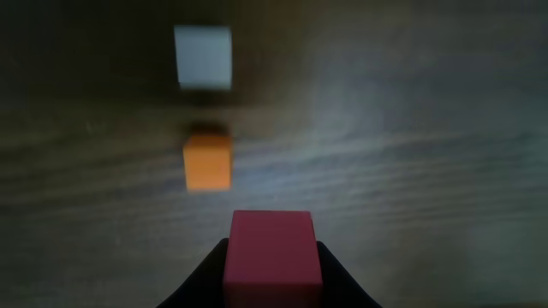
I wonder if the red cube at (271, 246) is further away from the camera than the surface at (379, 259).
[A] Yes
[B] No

B

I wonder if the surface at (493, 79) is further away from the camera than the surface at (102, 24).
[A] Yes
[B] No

A

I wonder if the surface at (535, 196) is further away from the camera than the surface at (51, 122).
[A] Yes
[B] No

A

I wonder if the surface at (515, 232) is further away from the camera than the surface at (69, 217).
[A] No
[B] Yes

B

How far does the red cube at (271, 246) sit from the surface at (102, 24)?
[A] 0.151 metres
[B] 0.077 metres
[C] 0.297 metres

A

